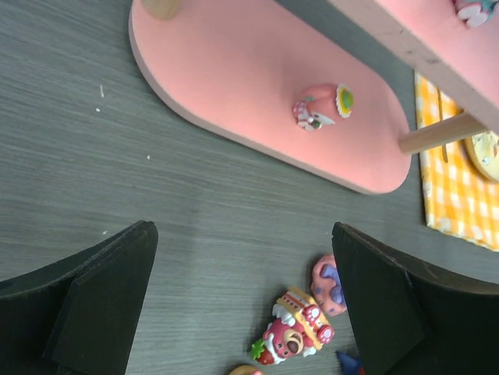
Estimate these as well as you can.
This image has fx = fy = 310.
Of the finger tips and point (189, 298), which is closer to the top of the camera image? The finger tips are nearer the top of the camera image than point (189, 298).
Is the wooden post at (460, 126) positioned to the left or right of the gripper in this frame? For the wooden post at (460, 126), it's right.
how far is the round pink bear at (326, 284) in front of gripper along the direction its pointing Approx. 4.5 centimetres.
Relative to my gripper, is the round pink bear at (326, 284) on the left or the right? I'm going with right.
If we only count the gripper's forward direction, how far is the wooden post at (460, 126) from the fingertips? I'd say 20.5 centimetres.
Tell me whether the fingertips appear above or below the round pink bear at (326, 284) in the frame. The fingertips appear above the round pink bear at (326, 284) in the frame.
